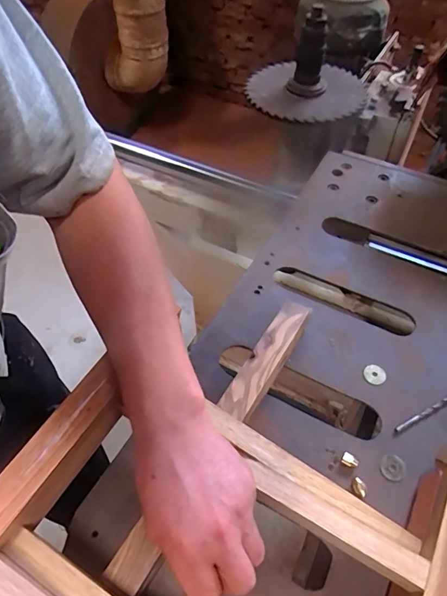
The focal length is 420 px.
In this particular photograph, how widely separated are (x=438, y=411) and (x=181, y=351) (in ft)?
0.984

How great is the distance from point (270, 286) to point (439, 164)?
1.587 feet

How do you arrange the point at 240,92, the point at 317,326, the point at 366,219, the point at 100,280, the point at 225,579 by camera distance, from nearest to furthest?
the point at 225,579 → the point at 100,280 → the point at 317,326 → the point at 366,219 → the point at 240,92

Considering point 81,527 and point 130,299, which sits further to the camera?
point 81,527

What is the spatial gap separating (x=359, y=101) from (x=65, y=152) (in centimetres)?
65.9

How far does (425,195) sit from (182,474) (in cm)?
59.1

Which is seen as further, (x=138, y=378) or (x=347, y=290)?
(x=347, y=290)

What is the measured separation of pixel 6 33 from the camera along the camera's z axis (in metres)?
0.265

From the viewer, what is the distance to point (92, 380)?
0.359m

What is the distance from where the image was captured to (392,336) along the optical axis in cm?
50.6

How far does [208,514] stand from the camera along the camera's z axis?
28.3cm

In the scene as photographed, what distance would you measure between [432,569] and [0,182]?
0.417 m

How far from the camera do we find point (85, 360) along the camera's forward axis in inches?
56.14

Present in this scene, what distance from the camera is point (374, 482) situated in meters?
0.409

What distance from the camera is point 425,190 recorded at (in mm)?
681

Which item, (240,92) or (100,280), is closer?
(100,280)

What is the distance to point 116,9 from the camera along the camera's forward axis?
1.504 meters

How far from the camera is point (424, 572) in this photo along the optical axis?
12.12 inches

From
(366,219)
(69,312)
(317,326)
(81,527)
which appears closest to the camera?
(81,527)

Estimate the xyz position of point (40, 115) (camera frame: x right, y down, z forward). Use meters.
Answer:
(-0.124, -0.123, 0.286)

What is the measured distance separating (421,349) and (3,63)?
487 millimetres

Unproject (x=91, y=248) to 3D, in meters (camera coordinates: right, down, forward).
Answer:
(-0.106, -0.040, 0.338)

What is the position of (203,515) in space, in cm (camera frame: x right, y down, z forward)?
(-1.4, 14.7, 28.2)
